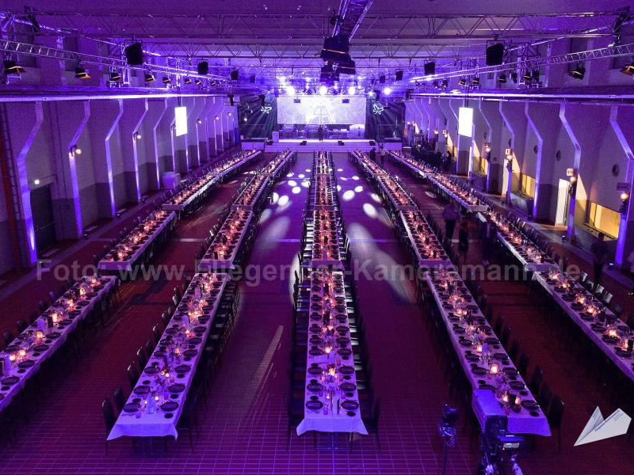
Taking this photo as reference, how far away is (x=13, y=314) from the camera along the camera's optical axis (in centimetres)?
1099

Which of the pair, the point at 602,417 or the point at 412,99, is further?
the point at 412,99

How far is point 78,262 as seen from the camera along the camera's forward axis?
46.4ft

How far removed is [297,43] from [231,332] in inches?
392

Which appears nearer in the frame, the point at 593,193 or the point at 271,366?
the point at 271,366

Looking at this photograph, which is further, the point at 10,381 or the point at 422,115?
the point at 422,115

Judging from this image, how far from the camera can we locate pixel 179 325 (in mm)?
8819

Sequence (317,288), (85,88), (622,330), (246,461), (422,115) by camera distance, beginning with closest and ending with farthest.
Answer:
(246,461), (622,330), (317,288), (85,88), (422,115)

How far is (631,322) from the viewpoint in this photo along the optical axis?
8.80m

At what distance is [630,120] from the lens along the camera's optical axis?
12.4 m

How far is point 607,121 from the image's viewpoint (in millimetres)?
14860

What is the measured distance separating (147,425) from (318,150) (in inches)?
1446

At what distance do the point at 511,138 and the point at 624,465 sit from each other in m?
16.9

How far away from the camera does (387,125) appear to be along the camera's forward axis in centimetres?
4888

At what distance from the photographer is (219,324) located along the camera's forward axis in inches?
378

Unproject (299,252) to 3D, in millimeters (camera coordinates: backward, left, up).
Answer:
(-13433, 427, -369)

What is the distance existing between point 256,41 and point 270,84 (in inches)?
758

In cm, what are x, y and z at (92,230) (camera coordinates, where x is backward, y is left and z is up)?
(-1724, 720, 22)

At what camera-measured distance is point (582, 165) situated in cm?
1550

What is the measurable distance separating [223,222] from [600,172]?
1130 centimetres

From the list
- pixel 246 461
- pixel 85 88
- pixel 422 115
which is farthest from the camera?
pixel 422 115

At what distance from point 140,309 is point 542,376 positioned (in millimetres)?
7828

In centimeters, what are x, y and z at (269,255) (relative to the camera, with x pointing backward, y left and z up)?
(-1493, 132, -50)
